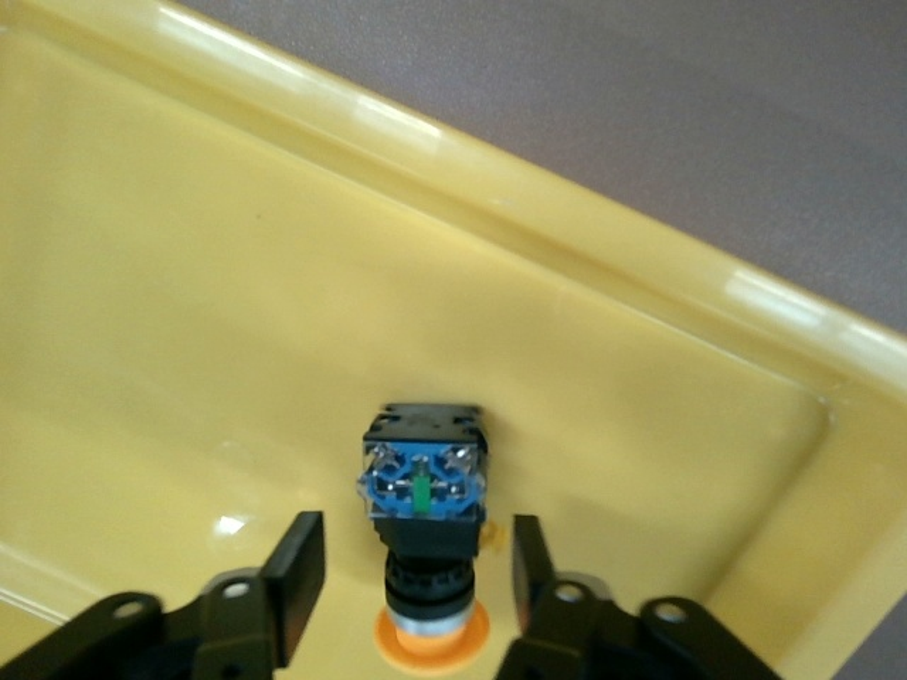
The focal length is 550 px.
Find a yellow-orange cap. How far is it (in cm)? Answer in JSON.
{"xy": [440, 655], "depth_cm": 17.4}
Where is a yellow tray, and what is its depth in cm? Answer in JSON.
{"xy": [252, 254], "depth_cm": 17.1}
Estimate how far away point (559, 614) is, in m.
0.107
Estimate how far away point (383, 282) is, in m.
0.169
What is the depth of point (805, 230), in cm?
15.1
